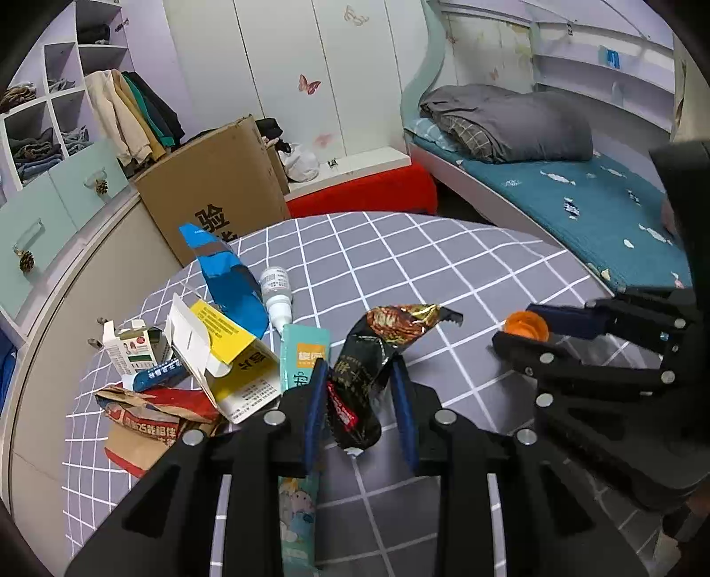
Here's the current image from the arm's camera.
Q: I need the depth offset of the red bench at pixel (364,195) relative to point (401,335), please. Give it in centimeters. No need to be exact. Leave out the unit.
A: 120
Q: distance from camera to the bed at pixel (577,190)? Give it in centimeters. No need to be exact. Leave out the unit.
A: 78
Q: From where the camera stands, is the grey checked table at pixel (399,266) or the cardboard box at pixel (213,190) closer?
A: grey checked table
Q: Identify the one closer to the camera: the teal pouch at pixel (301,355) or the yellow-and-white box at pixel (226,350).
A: yellow-and-white box
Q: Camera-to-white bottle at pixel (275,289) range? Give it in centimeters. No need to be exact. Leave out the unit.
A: 21
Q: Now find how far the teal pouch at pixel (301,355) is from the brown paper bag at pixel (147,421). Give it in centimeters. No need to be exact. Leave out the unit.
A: 11
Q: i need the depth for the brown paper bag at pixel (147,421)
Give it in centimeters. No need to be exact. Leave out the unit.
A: 12
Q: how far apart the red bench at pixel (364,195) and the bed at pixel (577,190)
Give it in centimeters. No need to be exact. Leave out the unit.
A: 102
